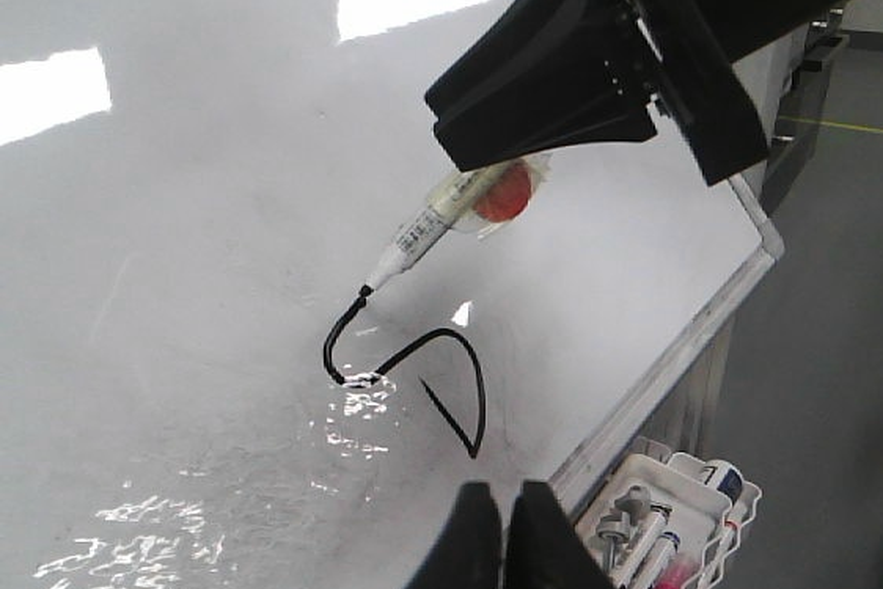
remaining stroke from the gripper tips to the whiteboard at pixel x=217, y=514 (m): 0.130
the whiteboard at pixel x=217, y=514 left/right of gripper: left
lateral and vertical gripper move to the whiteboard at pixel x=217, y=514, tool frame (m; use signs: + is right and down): (-0.096, 0.085)
